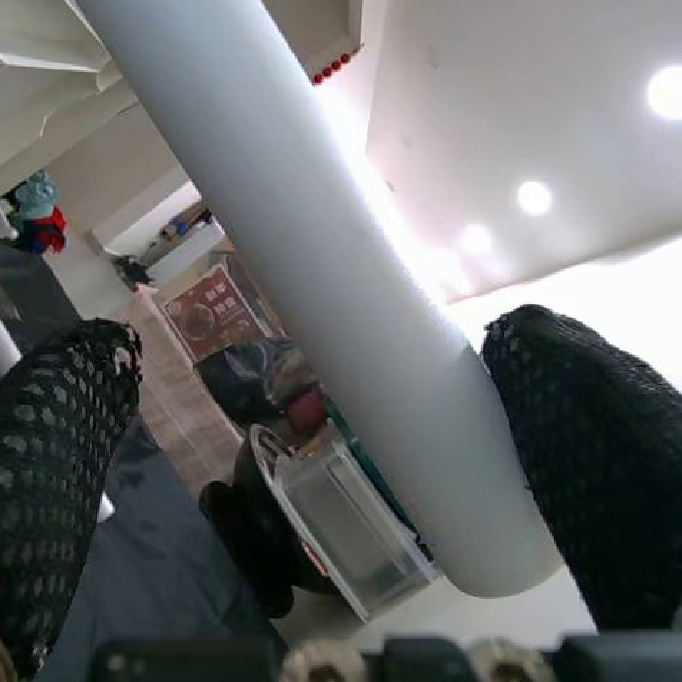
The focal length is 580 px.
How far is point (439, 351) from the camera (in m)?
0.096
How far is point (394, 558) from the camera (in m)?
0.940
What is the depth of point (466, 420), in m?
0.096
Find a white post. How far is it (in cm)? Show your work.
Position in the image: (207, 59)
Edges: (278, 307), (386, 238)
Size in the image = √((386 − 278)² + (307 − 238)²) = 128 px
Physical size ≈ 2.1 cm
Depth = focal length × physical size ÷ size in the image = 580 × 2.1 ÷ 128 = 9.5 cm
